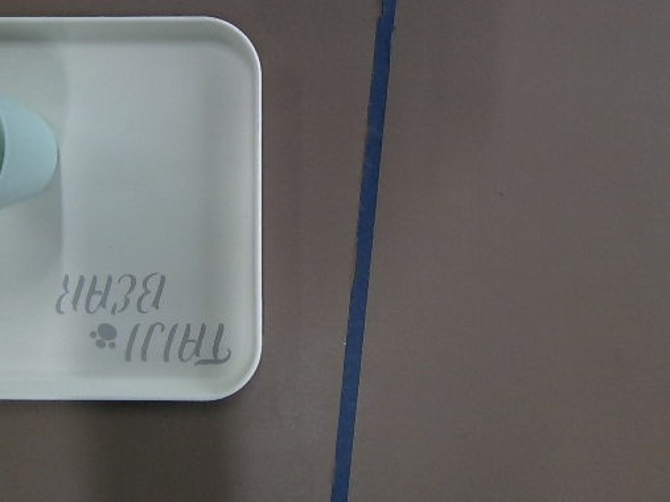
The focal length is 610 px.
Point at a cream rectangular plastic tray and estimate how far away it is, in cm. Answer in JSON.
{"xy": [112, 287], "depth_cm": 36.8}
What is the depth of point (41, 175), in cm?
34.9
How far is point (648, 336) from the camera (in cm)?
37.1
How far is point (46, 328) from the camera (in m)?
0.369
